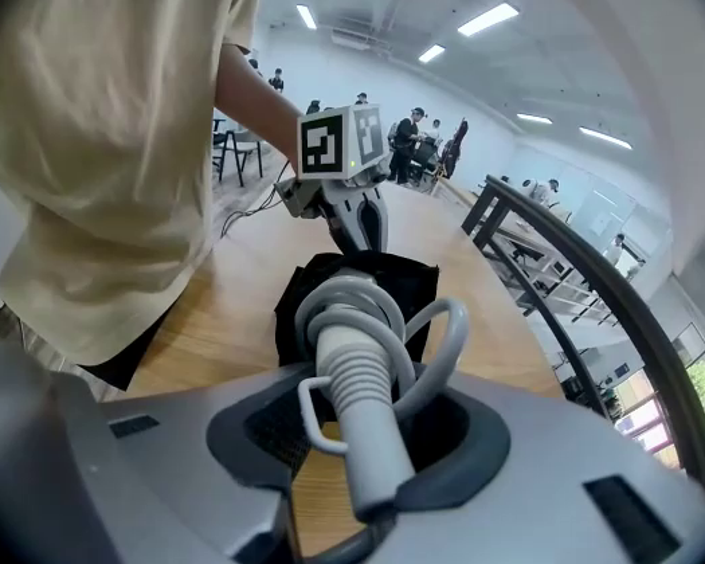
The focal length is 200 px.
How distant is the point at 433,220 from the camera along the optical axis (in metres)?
0.764

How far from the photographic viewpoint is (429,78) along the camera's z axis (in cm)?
331.8

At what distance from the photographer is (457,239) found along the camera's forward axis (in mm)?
702

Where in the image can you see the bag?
[410,285]

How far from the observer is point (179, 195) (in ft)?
0.681

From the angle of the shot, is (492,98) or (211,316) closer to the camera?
(211,316)

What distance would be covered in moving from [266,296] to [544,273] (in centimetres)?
210.5

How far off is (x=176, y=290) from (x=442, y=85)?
6265 mm

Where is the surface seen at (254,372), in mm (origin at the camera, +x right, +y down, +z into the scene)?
(-120, 113, 229)

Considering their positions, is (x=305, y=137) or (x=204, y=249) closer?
(x=305, y=137)

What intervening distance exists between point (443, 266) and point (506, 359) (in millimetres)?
287

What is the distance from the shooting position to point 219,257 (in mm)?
334

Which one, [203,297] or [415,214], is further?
[415,214]

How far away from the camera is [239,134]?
5.316 ft

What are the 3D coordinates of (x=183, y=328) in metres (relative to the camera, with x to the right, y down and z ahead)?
(-0.229, 0.067, 0.231)

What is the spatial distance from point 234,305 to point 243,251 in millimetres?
127

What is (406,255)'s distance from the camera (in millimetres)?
522

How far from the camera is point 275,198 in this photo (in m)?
0.535
